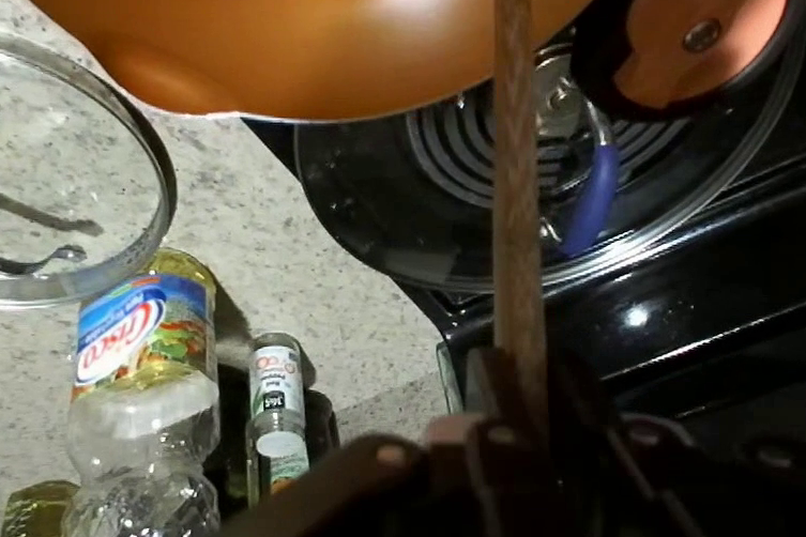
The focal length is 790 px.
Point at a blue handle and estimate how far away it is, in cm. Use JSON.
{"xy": [597, 192], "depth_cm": 40.9}
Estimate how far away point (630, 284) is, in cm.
59.0
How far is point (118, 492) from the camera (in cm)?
49.9
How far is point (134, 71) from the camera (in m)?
0.271
